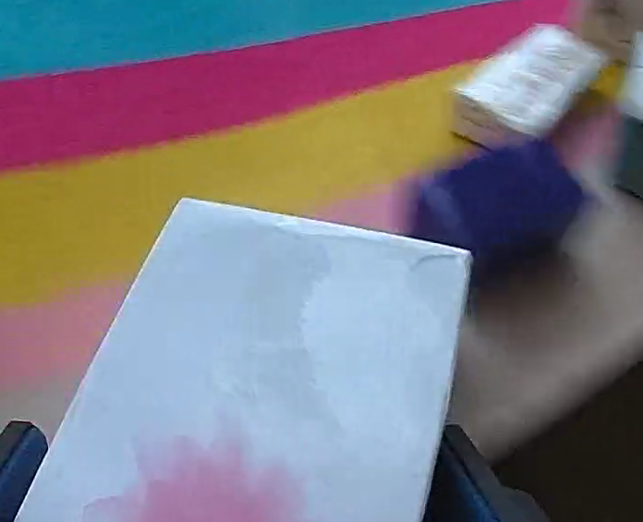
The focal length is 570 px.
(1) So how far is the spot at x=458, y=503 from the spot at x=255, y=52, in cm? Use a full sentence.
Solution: The segment joining the spot at x=458, y=503 and the spot at x=255, y=52 has a length of 17.0 cm.
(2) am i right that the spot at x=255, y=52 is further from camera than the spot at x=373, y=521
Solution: Yes
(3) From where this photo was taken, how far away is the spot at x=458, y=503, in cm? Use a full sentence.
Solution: Measured from the camera, the spot at x=458, y=503 is 8.9 cm away.
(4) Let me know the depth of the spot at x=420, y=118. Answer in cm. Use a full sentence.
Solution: From the viewpoint of this photo, the spot at x=420, y=118 is 18.3 cm away.
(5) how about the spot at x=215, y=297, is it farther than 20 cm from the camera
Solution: No
